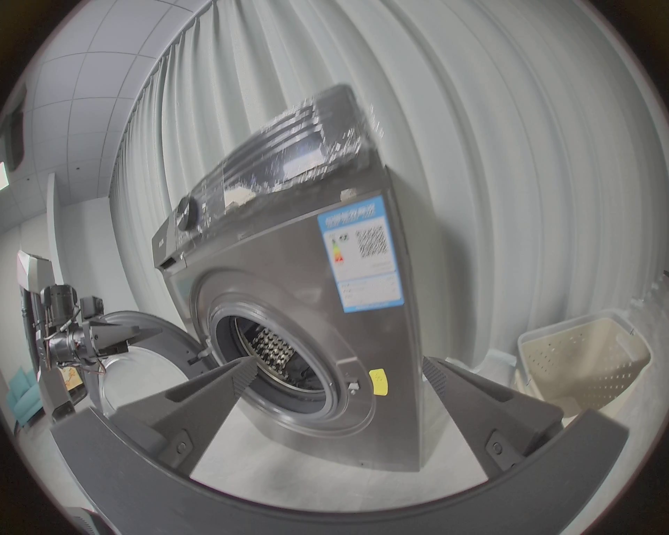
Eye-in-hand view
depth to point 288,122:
16 cm.
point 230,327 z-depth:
40 cm.
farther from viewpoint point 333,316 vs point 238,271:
Point 238,271.
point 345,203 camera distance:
17 cm.
